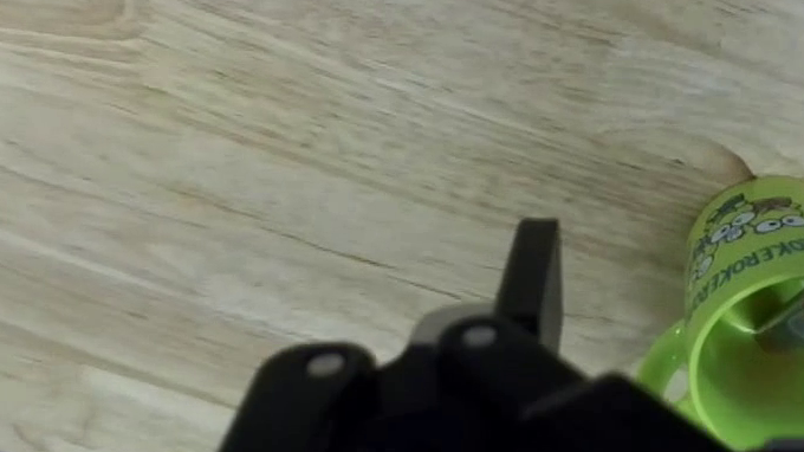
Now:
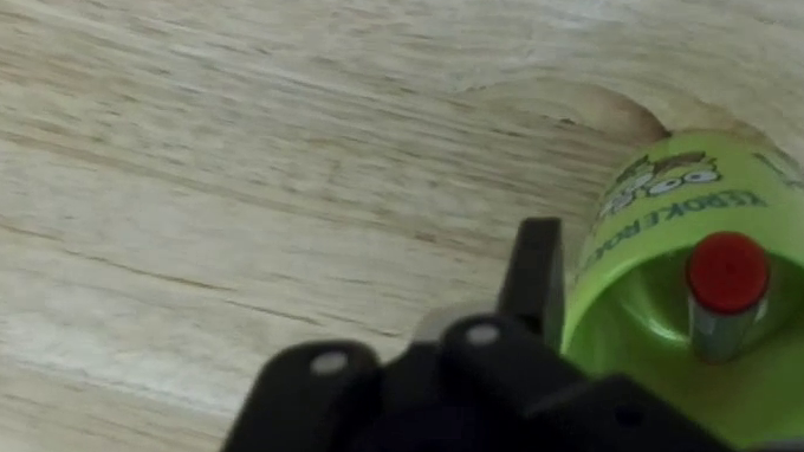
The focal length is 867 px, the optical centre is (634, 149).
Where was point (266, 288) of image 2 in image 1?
[423, 268]
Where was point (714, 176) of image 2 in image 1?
[802, 222]
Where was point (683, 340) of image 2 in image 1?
[753, 332]
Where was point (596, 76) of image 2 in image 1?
[704, 130]
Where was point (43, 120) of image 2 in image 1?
[263, 126]
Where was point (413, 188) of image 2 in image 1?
[550, 202]
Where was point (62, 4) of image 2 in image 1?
[293, 40]
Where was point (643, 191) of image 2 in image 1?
[750, 227]
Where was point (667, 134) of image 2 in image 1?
[753, 177]
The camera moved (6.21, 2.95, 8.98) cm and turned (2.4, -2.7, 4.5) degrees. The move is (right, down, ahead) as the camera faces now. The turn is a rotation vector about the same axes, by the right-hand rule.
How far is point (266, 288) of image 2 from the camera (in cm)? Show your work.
In image 1: (423, 268)
Lens distortion: small
Corrected for the turn = (423, 268) rotated by (-2.4, 2.7, -4.5) degrees = (476, 318)
Parallax in x = 476 − 266 = 210 px
Pixels from centre = 476 − 634 = -158 px
Depth = (focal length × move right − pixels from centre × move ahead) / parallax = (867 × 6.21 − (-158) × 8.98) / 210 = (5384.07 − (-1418.84)) / 210 = 6802.91 / 210 = 32.4 cm
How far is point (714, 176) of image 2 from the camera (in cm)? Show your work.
In image 1: (802, 222)
Lens distortion: small
Corrected for the turn = (802, 222) rotated by (-2.4, 2.7, -4.5) degrees = (852, 244)
Parallax in x = 852 − 714 = 138 px
Pixels from centre = 852 − 634 = 218 px
Depth = (focal length × move right − pixels from centre × move ahead) / parallax = (867 × 6.21 − 218 × 8.98) / 138 = (5384.07 − 1957.64) / 138 = 3426.43 / 138 = 24.8 cm
